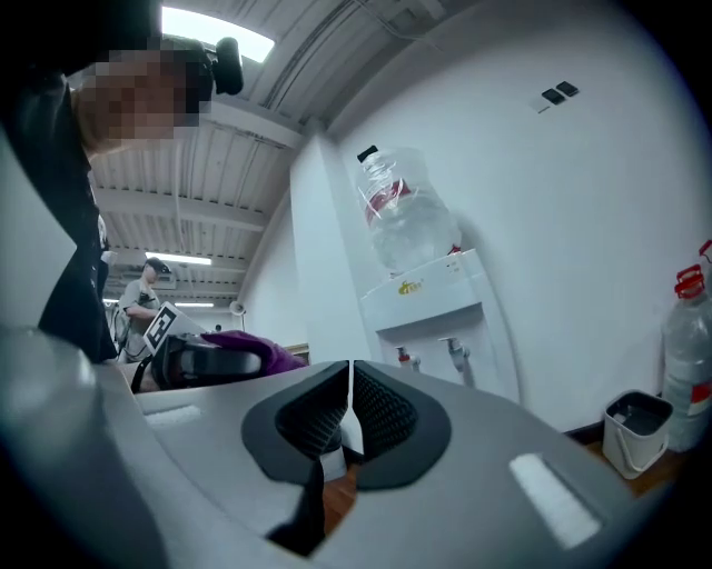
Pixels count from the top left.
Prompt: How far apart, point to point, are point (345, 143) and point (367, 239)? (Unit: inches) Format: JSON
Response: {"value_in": 41.4}

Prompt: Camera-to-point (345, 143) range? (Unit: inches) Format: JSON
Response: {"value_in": 49.6}

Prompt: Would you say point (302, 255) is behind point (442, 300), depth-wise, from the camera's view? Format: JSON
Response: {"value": true}

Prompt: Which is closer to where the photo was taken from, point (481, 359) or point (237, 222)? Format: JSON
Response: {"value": "point (481, 359)"}

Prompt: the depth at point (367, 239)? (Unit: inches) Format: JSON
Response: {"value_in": 37.7}

